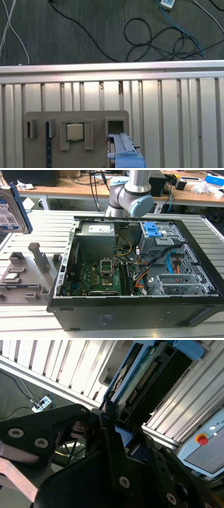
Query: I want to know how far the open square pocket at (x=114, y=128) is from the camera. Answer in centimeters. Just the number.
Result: 40
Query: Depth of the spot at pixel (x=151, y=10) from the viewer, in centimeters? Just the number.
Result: 133
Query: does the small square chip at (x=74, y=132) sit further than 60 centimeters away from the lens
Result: no
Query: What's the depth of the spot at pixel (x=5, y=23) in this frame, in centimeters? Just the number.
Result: 131
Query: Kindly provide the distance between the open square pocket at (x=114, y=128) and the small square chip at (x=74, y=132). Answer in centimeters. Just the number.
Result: 8
